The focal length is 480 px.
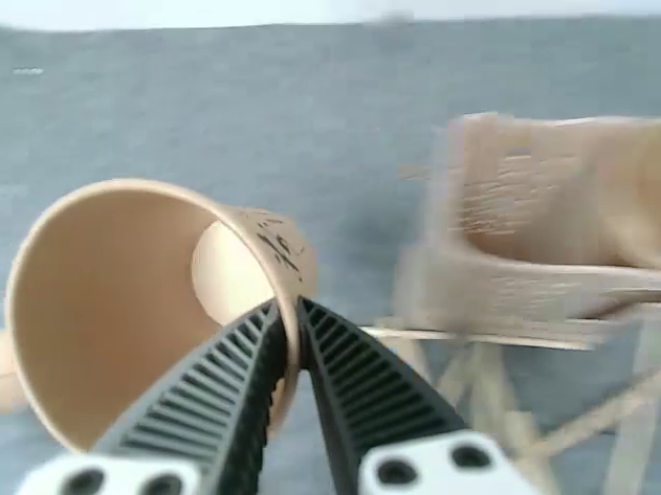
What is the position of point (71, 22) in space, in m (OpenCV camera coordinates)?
(-0.267, -0.232, 0.486)

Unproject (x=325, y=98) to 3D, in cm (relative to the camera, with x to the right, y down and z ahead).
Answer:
(-0.5, -13.8, 44.2)

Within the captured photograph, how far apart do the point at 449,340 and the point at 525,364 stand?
50mm

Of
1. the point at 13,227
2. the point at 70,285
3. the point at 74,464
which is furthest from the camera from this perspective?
the point at 13,227

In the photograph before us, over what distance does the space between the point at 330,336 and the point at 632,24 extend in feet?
1.622

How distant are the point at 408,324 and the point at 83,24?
0.446 m

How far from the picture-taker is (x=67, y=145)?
0.451m

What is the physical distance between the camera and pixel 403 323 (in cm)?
35.4

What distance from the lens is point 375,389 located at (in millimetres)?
95

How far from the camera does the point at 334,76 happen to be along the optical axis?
448 millimetres

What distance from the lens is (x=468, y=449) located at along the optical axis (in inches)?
3.08

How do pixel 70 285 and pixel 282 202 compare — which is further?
pixel 282 202

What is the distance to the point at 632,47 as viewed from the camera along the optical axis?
17.38 inches

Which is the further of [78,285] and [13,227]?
[13,227]

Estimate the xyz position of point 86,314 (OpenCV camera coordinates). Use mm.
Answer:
(-79, 22, 153)

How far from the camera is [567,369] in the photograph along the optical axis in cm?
32.2

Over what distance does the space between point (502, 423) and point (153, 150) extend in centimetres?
37.0

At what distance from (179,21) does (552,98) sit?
1.219ft

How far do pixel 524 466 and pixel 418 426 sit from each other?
0.890ft

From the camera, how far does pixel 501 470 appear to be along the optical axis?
0.240ft

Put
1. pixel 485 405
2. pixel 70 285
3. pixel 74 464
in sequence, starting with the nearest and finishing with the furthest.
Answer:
pixel 74 464
pixel 70 285
pixel 485 405

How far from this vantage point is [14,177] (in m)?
0.444

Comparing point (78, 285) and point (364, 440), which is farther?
point (78, 285)
